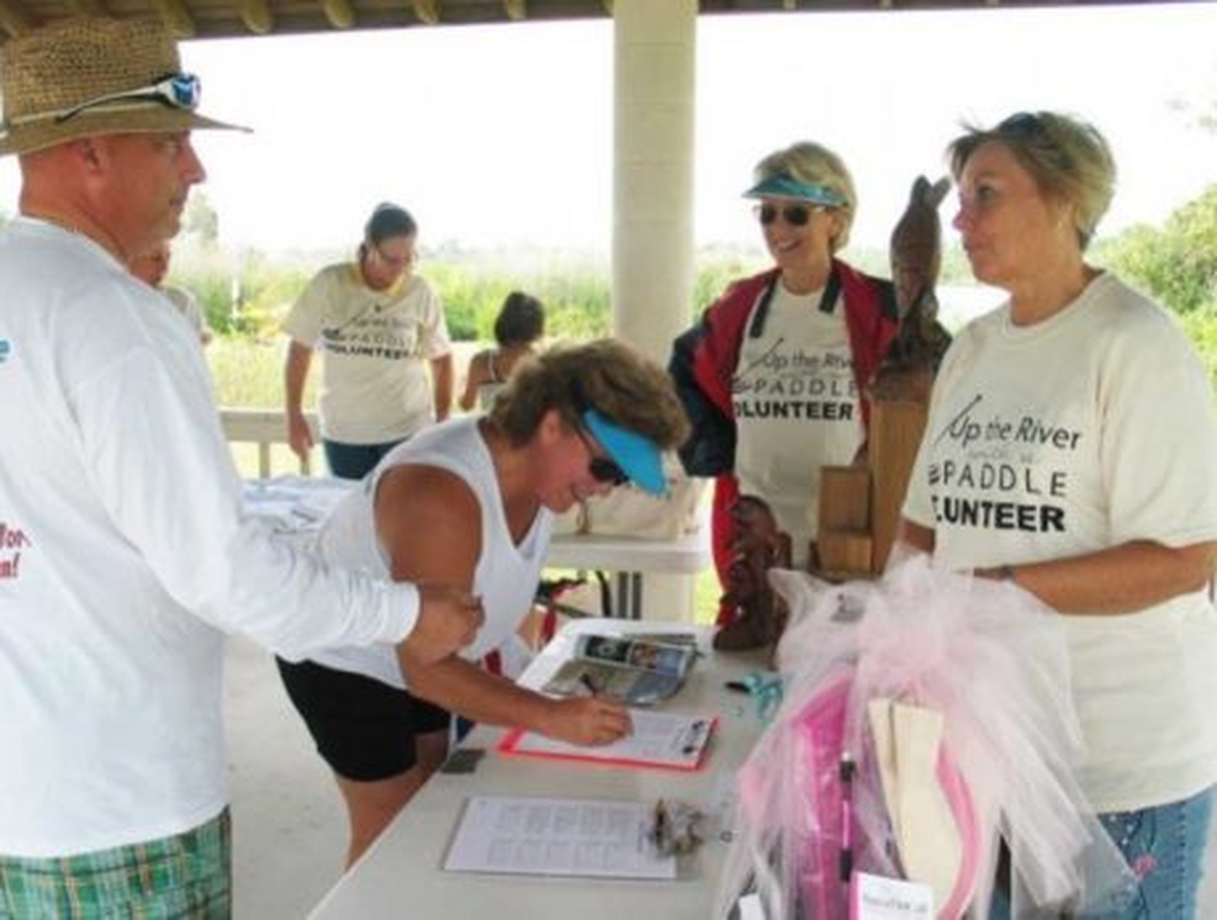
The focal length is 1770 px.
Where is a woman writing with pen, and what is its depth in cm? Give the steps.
Position in the image: (488, 551)
Endpoints: (350, 863), (609, 345)
Apparent span = √((609 - 350)² + (863 - 345)²) = 579 px
Real span ≈ 81.4 cm
Distance = focal length × real span / apparent span = 1770 × 81.4 / 579 = 248.8 cm
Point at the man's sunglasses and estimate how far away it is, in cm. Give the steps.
Position in the image: (157, 91)
Endpoints: (56, 117), (202, 88)
Apparent span = √((202 - 56)² + (117 - 88)²) = 149 px
Real span ≈ 17.1 cm
Distance = focal length × real span / apparent span = 1770 × 17.1 / 149 = 203.1 cm
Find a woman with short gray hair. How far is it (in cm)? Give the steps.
Position in the image: (781, 363)
Endpoints: (734, 643), (824, 146)
Apparent span = √((824 - 734)² + (643 - 146)²) = 505 px
Real span ≈ 90.8 cm
Distance = focal length × real span / apparent span = 1770 × 90.8 / 505 = 318.2 cm
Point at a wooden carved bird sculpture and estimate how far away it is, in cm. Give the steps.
Position in the image: (916, 297)
Endpoints: (906, 397), (924, 178)
Apparent span = √((924 - 906)² + (397 - 178)²) = 220 px
Real span ≈ 33.5 cm
Distance = focal length × real span / apparent span = 1770 × 33.5 / 220 = 269.5 cm
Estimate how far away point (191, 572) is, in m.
1.961
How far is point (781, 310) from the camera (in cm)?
320.4
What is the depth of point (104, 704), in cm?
200.4
